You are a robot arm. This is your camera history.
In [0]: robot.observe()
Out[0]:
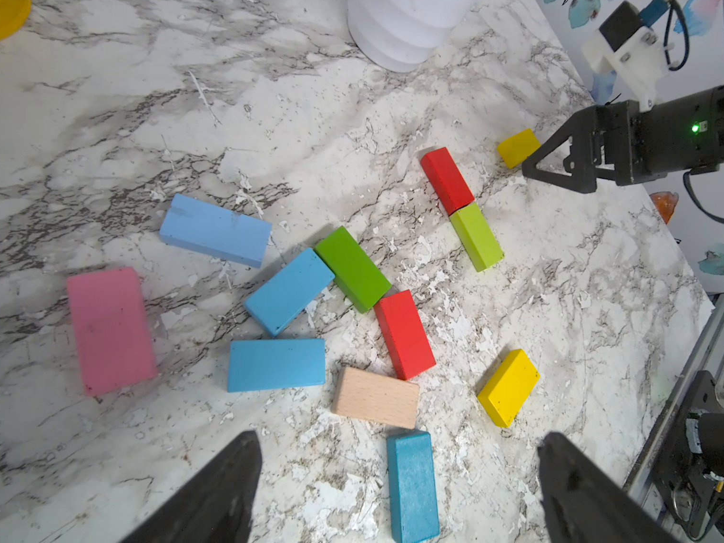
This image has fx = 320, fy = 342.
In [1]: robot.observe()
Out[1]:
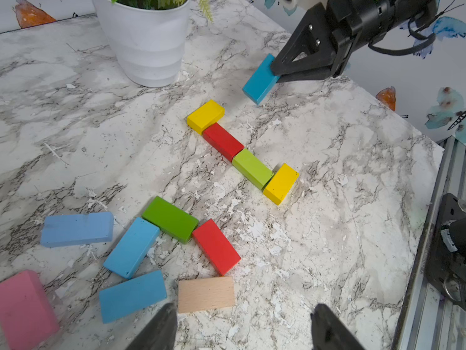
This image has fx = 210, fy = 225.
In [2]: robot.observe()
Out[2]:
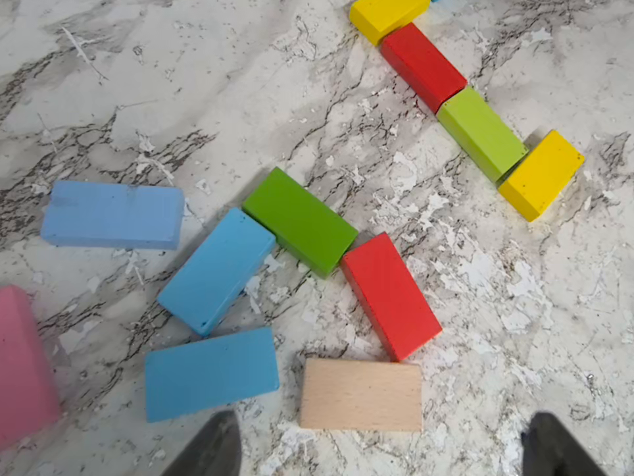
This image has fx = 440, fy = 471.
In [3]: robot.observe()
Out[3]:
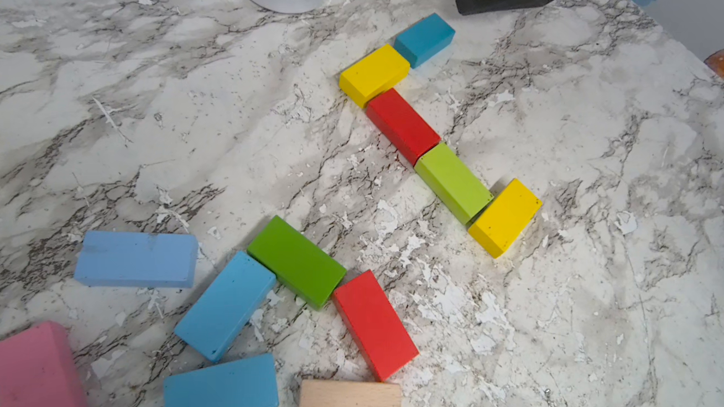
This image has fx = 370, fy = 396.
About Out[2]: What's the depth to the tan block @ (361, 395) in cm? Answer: Somewhere near 21.6 centimeters.
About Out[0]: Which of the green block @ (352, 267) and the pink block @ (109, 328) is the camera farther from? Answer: The green block is more distant.
